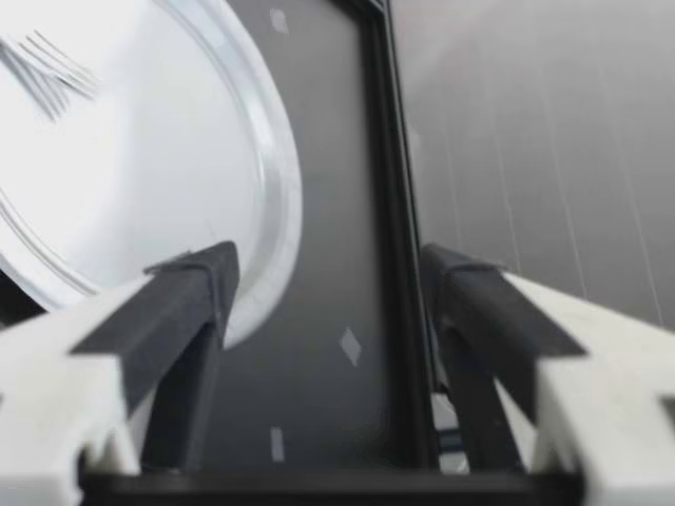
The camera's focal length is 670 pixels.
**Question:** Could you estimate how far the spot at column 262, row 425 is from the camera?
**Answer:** roughly 40.8 cm

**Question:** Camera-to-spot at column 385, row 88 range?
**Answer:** roughly 64.3 cm

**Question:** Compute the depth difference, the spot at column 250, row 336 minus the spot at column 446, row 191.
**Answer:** roughly -18.1 cm

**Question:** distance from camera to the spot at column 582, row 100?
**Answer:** roughly 55.2 cm

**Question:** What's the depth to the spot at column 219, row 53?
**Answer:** roughly 45.8 cm

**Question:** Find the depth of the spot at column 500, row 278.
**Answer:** roughly 9.6 cm

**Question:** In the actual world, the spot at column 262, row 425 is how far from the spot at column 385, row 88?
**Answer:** roughly 36.7 cm

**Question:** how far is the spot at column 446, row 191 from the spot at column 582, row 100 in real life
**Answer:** roughly 13.5 cm

